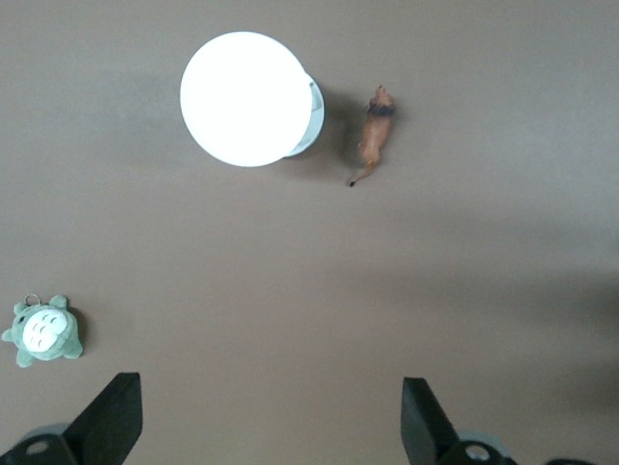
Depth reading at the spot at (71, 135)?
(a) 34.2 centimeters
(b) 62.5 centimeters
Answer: b
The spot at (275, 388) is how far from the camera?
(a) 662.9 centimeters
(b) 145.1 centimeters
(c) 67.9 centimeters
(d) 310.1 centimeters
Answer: c
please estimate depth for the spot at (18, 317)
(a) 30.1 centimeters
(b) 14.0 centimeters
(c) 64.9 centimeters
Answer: c
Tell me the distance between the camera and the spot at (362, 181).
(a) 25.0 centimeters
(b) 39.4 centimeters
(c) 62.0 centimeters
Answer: c
